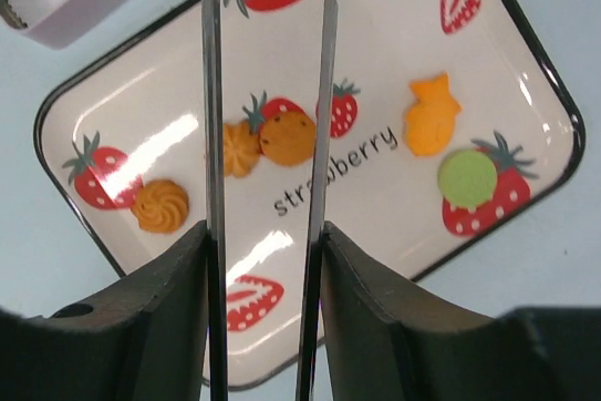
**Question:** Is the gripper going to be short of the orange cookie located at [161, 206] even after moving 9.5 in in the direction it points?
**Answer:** no

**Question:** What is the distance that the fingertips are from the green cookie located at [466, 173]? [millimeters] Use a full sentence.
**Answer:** The green cookie located at [466, 173] is located 239 mm from the end effector's fingertips.

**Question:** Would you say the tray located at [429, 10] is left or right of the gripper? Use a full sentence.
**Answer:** Compared with the jaws, the tray located at [429, 10] is off to the right.

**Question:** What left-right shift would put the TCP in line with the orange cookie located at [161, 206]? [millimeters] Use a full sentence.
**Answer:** The horizontal offset in the image from the tool tip to the orange cookie located at [161, 206] is 79 mm left.

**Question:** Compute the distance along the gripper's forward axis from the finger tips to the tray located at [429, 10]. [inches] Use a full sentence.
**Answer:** For the fingertips to be even with the tray located at [429, 10], the arm must advance 8.8 in.

